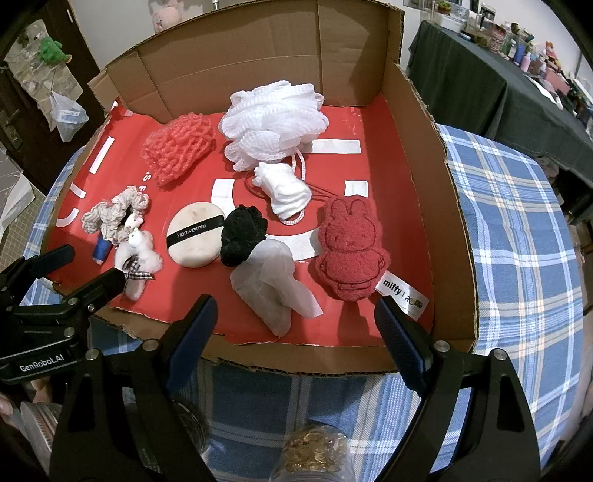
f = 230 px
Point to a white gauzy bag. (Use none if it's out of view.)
column 274, row 289

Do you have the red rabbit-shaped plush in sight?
yes

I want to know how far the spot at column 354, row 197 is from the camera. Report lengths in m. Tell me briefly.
Roughly 0.156 m.

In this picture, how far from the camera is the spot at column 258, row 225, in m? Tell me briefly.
Maybe 0.150 m.

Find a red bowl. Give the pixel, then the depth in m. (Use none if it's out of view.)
none

